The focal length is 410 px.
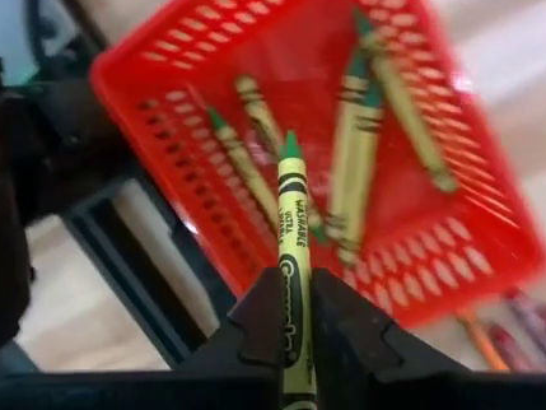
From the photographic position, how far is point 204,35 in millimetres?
170

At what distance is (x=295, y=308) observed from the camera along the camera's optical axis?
0.264ft

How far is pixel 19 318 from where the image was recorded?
0.120 metres

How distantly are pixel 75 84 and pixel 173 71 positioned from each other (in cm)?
4.2

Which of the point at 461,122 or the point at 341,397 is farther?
the point at 461,122

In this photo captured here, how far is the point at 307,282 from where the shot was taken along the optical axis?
0.096 m

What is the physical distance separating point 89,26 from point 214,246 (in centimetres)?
12.7

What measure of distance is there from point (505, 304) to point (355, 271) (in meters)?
0.082

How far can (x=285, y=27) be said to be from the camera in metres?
0.189

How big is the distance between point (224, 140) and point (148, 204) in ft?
0.212

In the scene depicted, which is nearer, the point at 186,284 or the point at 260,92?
the point at 260,92

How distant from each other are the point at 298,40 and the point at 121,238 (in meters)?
0.142

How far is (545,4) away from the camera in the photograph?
0.171m

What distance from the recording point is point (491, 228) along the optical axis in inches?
6.64

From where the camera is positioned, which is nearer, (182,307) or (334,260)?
(334,260)

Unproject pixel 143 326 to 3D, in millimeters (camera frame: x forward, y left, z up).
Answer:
(237, 76, -71)

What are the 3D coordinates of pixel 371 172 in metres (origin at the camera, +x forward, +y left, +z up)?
(0.201, -0.047, 0.015)

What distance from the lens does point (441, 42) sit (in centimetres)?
13.2

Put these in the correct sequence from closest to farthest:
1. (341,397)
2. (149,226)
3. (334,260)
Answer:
(341,397) < (334,260) < (149,226)

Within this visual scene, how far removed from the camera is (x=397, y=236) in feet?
0.686

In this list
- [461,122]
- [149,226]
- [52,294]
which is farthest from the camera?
[52,294]

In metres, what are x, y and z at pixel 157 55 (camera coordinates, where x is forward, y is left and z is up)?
(0.165, 0.047, 0.060)

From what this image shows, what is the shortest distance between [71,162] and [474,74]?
0.573 feet
